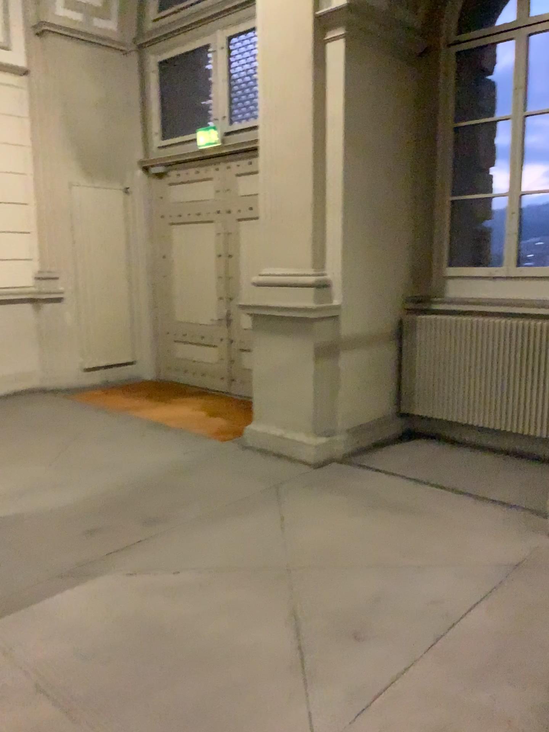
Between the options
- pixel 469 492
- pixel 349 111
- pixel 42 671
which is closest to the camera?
pixel 42 671

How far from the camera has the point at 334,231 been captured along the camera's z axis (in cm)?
485

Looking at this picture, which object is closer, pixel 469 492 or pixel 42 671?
pixel 42 671

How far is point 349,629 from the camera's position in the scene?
2775 mm

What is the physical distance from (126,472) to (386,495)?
2000mm

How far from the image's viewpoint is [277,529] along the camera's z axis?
3807mm

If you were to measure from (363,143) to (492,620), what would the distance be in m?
3.68

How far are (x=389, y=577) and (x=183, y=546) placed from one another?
120 cm

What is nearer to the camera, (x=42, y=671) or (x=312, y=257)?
(x=42, y=671)

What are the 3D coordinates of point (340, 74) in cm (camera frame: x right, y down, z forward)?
(52, -218, 468)

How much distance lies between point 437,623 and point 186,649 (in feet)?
3.77

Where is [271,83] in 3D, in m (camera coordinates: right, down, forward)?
(-0.01, -2.21, 4.89)

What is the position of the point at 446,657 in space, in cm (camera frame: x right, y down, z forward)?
(73, 126, 257)

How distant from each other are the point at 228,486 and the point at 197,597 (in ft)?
4.95

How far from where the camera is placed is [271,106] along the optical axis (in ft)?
16.1

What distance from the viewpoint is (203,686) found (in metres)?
2.41

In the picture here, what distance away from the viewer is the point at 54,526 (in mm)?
3832

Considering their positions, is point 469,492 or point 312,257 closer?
point 469,492

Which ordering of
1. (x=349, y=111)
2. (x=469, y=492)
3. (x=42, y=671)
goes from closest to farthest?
1. (x=42, y=671)
2. (x=469, y=492)
3. (x=349, y=111)

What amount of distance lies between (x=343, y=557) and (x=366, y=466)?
1.57 metres

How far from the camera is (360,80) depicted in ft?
15.9

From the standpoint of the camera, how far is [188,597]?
9.94 ft

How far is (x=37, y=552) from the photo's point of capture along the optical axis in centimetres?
350
